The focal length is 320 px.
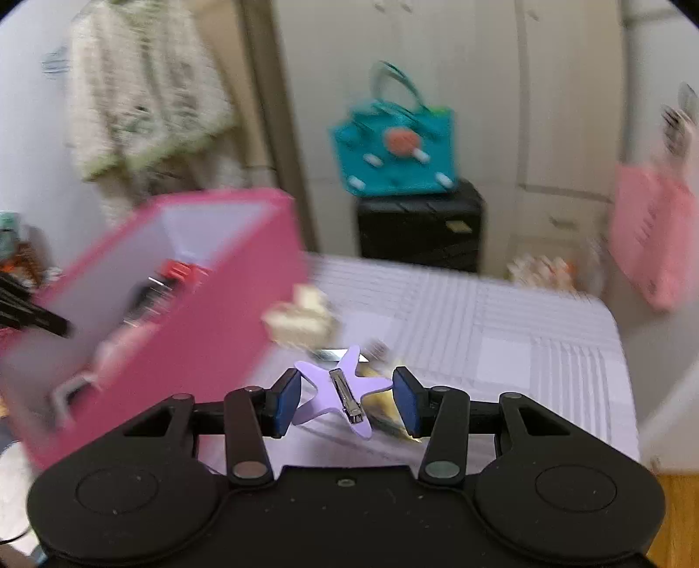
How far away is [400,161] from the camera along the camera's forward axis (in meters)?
0.767

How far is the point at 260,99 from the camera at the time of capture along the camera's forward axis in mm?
703

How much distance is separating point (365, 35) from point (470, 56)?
0.993 ft

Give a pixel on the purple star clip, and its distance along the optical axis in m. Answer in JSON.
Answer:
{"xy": [337, 387], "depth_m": 0.145}

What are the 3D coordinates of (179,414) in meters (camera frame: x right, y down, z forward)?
(-0.045, 0.030, 0.077)

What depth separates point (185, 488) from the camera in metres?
0.047

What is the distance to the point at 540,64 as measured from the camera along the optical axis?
59.7 cm

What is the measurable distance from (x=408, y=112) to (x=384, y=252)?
15.40 inches

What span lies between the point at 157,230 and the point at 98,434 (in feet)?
0.987

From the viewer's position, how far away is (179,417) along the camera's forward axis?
0.246ft

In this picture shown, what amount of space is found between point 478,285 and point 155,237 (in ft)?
1.301

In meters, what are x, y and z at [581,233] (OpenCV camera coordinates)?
(0.820, -0.245, 0.889)

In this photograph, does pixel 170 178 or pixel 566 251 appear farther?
pixel 170 178

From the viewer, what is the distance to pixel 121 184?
791mm

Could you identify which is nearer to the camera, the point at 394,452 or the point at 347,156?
the point at 394,452

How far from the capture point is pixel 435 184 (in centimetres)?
78.6

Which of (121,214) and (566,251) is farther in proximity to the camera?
(566,251)

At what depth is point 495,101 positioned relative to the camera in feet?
2.374
